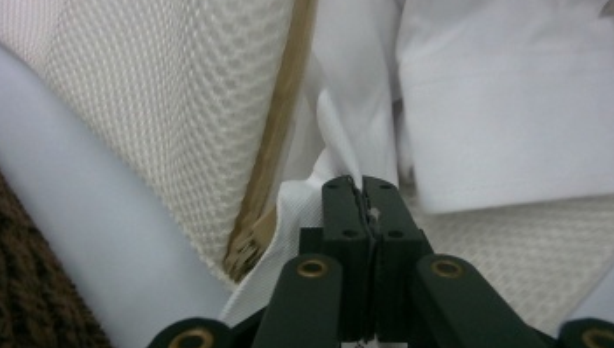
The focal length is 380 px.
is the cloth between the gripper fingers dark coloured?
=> no, it's white
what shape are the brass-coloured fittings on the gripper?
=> round, like rings
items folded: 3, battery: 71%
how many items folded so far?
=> 3 items
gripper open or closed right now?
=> closed
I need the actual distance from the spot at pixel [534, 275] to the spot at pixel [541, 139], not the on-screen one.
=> ~4cm
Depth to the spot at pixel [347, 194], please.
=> ~10cm
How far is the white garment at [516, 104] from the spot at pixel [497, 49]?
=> ~2cm
